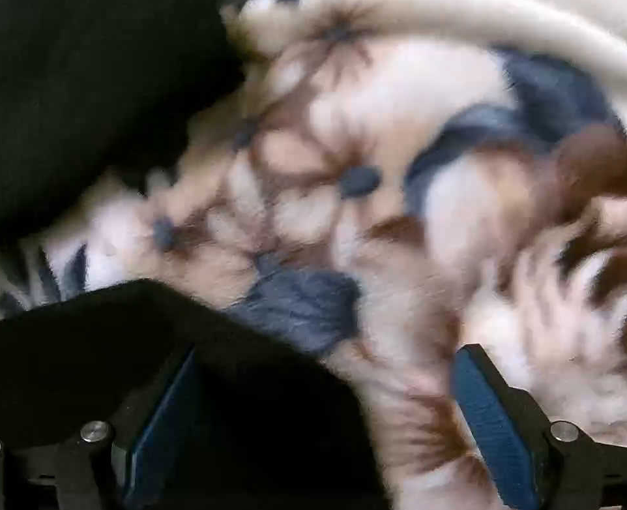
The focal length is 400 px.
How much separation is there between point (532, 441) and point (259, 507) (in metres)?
0.094

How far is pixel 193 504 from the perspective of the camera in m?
0.117

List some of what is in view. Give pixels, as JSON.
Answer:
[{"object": "blanket", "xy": [525, 191]}, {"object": "pants", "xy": [23, 49]}]

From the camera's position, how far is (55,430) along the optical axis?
123mm

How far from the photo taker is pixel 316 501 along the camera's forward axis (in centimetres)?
11.8

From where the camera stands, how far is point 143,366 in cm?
13.3

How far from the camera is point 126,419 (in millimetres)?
78

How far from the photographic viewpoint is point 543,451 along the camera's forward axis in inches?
2.52

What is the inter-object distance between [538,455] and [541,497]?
10mm

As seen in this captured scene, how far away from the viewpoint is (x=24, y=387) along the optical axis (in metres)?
0.130

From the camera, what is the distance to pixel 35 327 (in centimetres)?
14.2

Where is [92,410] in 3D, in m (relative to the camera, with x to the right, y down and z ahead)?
(-0.083, 0.059, 0.126)

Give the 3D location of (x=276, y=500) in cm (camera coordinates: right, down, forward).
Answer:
(-1.3, 8.3, 11.8)
